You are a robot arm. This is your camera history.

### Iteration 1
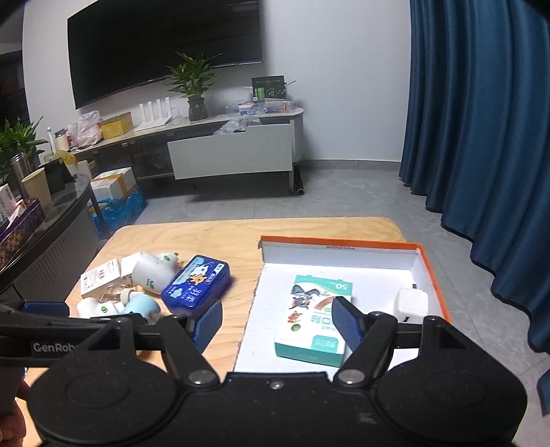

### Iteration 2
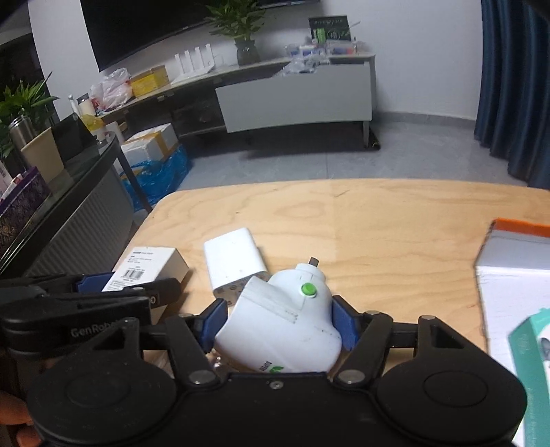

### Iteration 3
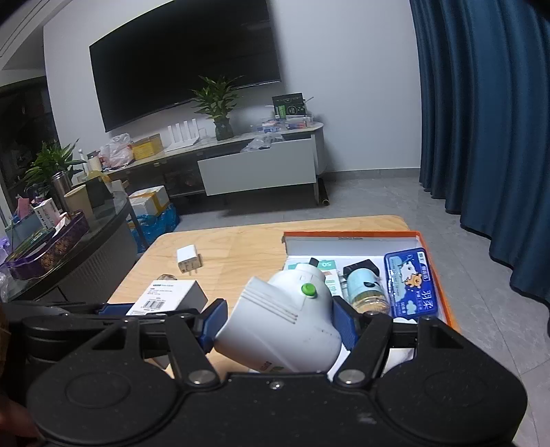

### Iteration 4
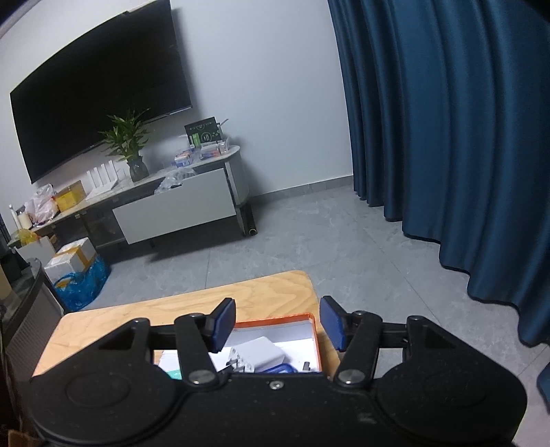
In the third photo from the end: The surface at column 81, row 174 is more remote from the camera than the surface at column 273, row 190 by 5.9 centimetres.
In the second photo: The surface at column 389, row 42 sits 92.3 centimetres from the camera.
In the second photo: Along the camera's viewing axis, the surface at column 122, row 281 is 17.3 centimetres out.
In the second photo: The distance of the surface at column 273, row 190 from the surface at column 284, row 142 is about 103.1 centimetres.
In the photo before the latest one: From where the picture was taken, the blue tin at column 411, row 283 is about 27.1 centimetres away.
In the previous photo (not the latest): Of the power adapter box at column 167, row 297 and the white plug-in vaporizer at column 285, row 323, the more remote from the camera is the power adapter box.
